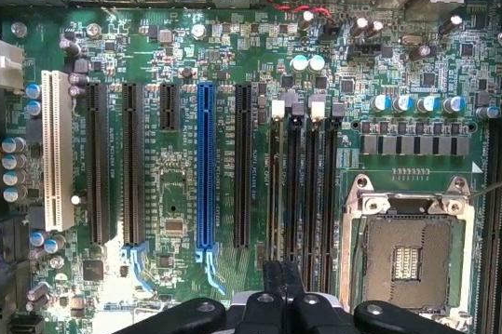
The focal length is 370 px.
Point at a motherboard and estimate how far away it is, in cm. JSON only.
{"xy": [205, 145], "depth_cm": 19.9}
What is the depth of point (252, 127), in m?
0.204
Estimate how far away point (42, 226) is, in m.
0.202
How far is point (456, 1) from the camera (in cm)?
17.1
